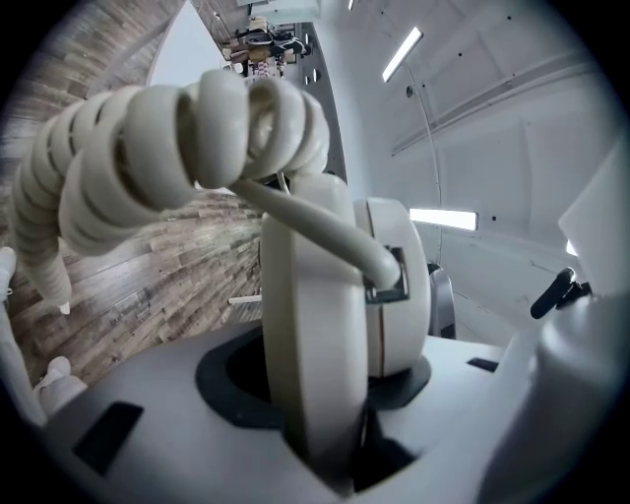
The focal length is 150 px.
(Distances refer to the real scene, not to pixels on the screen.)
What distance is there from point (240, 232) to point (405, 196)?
132.26 inches

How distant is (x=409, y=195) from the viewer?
274.2cm

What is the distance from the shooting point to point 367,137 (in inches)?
111.33

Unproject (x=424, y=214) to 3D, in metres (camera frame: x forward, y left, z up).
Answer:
(1.775, -1.549, 0.489)

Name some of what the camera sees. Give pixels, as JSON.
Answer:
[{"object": "coiled cord", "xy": [166, 128]}]

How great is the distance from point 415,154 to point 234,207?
3369 millimetres

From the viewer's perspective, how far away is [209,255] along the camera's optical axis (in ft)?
4.559

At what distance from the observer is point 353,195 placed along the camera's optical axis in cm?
317.6

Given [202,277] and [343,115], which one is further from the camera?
[343,115]

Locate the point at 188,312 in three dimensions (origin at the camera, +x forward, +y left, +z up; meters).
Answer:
(0.957, 1.039, -0.528)

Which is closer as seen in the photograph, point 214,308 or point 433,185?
point 214,308

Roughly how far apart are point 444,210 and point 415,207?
1.332 meters

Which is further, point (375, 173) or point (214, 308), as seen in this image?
point (375, 173)

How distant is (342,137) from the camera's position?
2.817 m

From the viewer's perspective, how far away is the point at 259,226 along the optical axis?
314.2 cm

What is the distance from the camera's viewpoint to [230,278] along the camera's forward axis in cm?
176.7

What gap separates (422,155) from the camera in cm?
206.6

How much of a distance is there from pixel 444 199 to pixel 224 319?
3.562m
